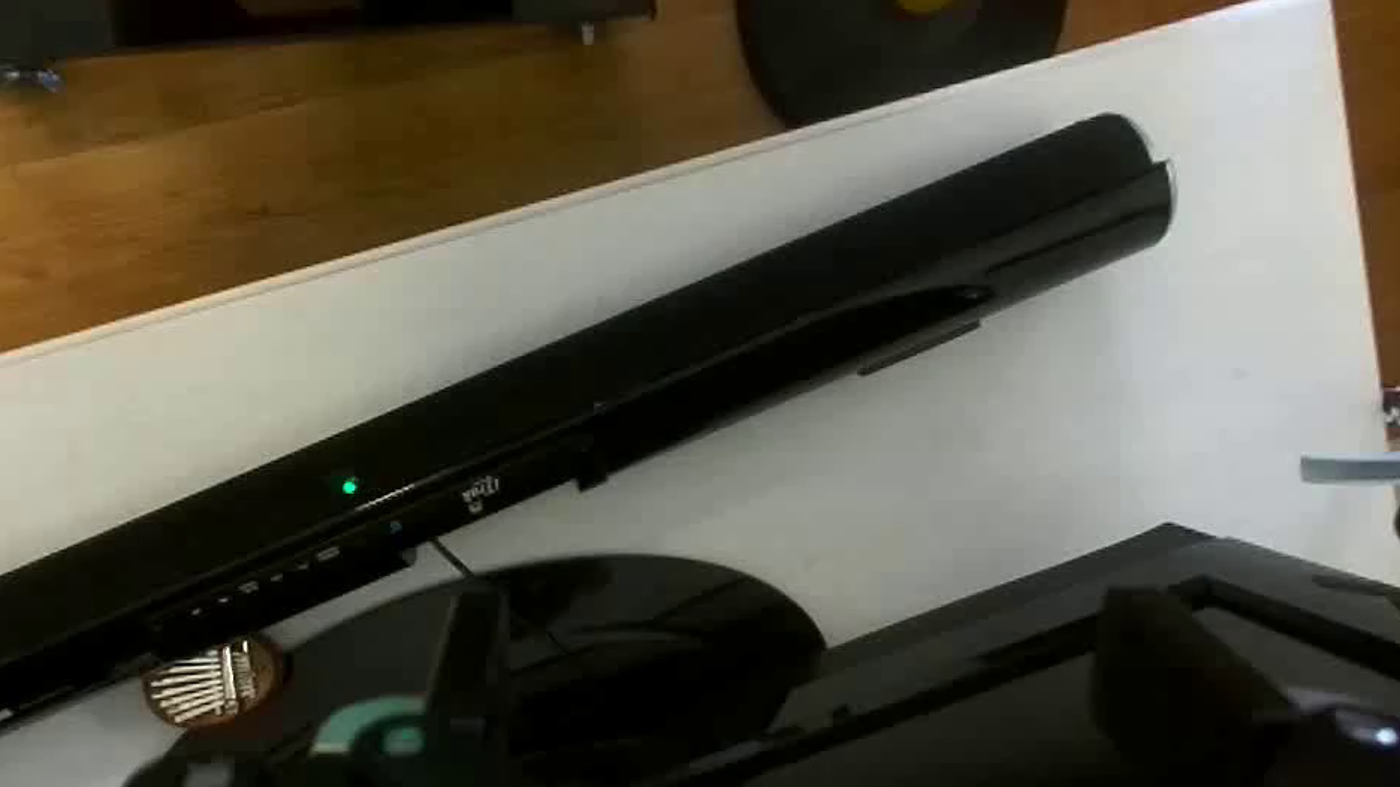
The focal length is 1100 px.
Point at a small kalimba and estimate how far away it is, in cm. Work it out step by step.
Pixel: (211, 683)
Edges: (150, 708), (285, 660)
Span in pixels = √((285 − 150)² + (708 − 660)²) = 143 px
Physical span ≈ 7.3 cm
Distance from the camera = focal length × physical span ÷ span in pixels = 1100 × 7.3 ÷ 143 = 56.2 cm
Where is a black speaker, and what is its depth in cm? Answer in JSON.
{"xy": [533, 398], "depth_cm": 51.4}
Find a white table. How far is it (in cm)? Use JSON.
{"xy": [1251, 323], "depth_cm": 60.7}
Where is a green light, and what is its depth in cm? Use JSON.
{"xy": [352, 488], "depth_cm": 50.8}
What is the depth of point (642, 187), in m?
0.558
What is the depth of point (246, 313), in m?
0.552
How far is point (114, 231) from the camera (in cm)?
113.5
